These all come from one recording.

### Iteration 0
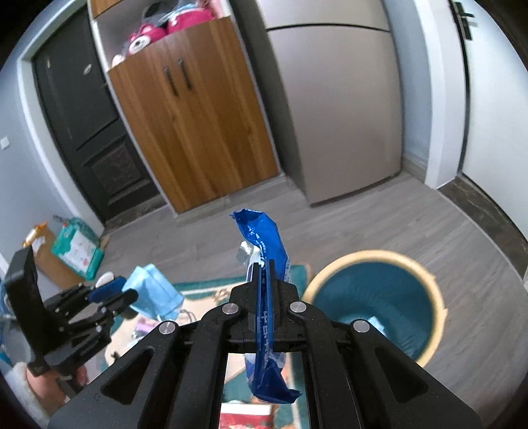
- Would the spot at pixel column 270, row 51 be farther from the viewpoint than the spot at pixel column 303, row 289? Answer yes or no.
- yes
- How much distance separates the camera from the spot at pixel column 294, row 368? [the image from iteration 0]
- about 10.0 inches

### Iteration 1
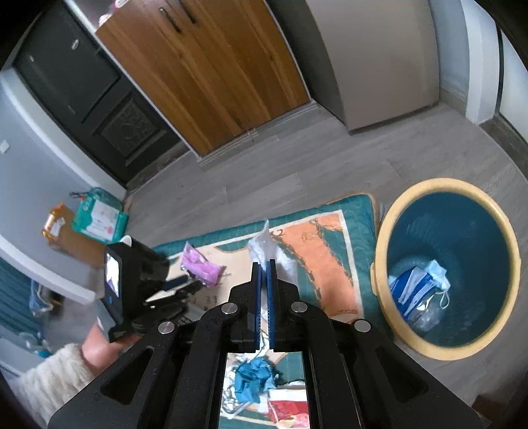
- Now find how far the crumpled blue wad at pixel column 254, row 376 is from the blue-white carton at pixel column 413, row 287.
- about 13.7 inches
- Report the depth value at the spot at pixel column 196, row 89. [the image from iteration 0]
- about 27.3 inches
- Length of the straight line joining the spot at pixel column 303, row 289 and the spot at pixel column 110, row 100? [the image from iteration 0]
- about 64.1 inches
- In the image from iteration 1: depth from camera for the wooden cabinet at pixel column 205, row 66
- about 23.5 inches
